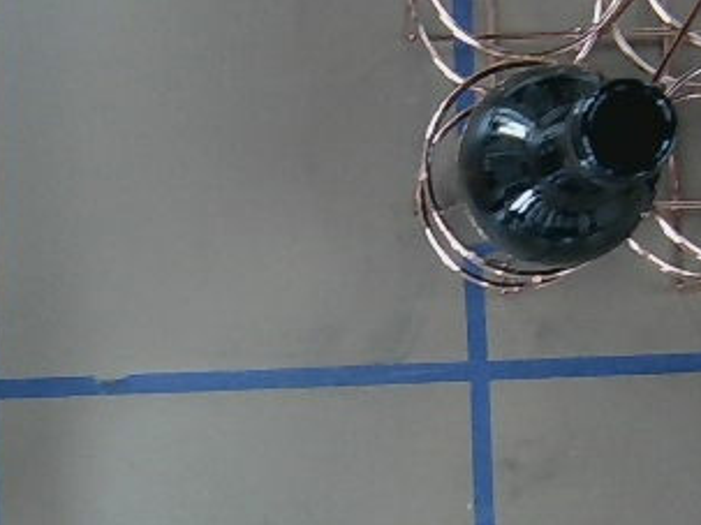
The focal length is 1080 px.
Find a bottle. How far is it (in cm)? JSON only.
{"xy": [535, 179], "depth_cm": 35.6}
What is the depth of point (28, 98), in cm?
53.3
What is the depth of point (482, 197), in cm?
37.8
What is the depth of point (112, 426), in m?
0.529
